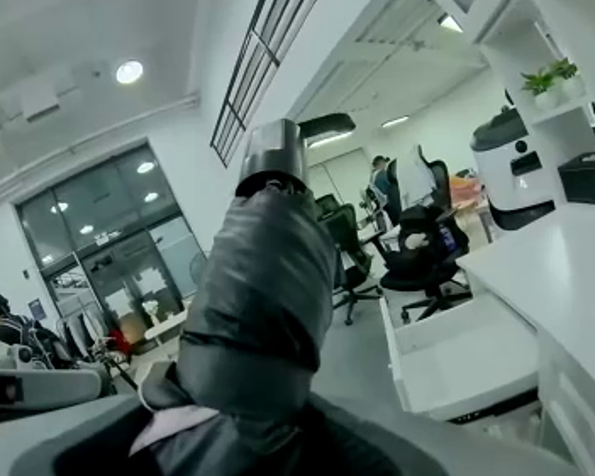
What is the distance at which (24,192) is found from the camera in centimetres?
343.1

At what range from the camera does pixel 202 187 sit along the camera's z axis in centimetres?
533.7

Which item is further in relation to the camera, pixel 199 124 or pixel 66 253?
pixel 199 124

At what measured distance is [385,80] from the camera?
4.102 m

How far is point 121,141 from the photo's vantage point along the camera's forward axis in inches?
182.97

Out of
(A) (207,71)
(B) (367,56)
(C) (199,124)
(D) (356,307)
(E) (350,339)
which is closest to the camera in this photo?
(E) (350,339)

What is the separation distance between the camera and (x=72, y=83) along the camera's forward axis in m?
3.077

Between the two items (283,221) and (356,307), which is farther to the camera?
(356,307)

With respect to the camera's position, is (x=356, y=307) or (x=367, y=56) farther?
(x=367, y=56)

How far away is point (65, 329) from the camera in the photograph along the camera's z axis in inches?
126.14

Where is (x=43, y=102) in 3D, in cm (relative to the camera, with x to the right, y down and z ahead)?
(-382.2, -241.7, 261.3)

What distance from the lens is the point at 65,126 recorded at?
140.79 inches

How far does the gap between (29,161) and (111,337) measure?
13.796 ft

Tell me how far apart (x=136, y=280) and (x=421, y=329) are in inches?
208.20

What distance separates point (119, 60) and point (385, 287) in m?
5.316

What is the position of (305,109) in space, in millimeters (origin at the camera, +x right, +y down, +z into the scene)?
(199, -2044, 4017)

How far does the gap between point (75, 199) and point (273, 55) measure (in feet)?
15.773

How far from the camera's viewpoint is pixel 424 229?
173.2cm

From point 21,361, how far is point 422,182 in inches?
80.02

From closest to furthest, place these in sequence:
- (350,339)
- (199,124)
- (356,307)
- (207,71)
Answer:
(350,339), (356,307), (207,71), (199,124)

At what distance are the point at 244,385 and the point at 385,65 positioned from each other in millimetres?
4553

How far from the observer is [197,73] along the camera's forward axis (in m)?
4.765

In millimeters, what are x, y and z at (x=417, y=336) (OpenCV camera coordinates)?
(363, 274, 721)
